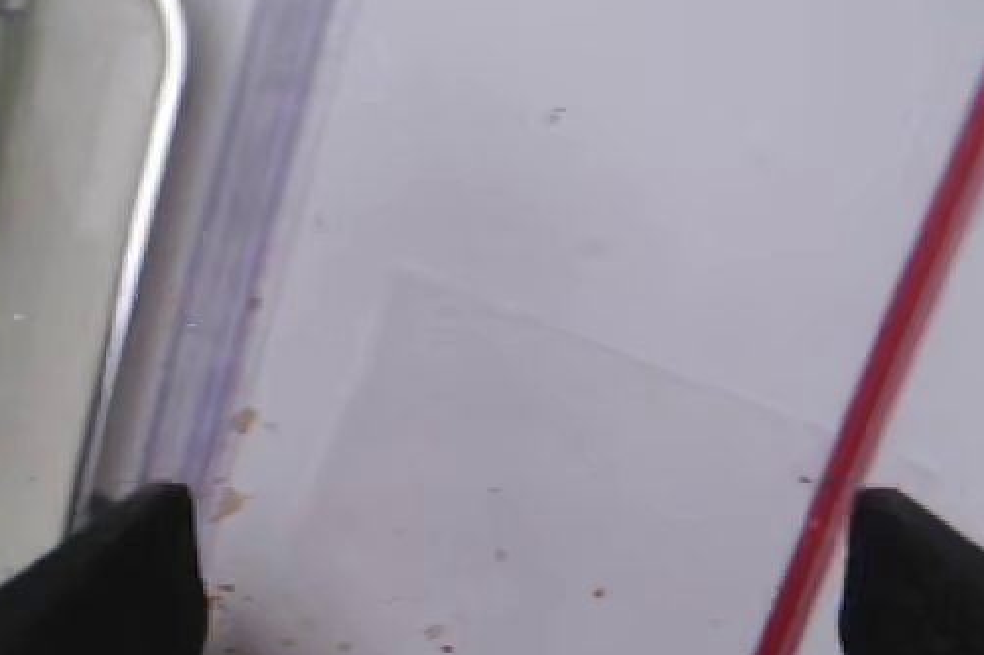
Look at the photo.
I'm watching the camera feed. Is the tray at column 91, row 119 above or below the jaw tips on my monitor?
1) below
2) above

2)

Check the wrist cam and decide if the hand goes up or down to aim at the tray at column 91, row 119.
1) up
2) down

1)

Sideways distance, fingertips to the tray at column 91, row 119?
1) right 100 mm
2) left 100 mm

2)

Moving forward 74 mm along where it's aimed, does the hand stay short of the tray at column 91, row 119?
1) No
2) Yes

2)

